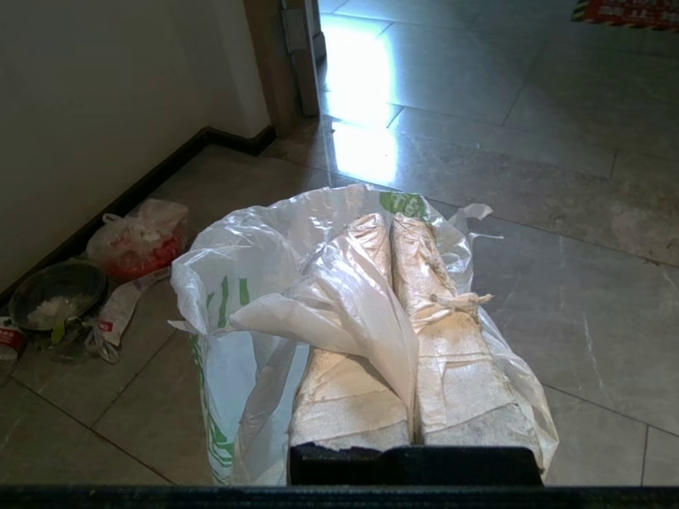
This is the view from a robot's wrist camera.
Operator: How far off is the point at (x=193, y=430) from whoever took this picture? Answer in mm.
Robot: About 765 mm.
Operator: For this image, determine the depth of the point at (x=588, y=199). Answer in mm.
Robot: About 1055 mm.
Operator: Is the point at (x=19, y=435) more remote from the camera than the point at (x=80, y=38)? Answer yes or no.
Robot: No.
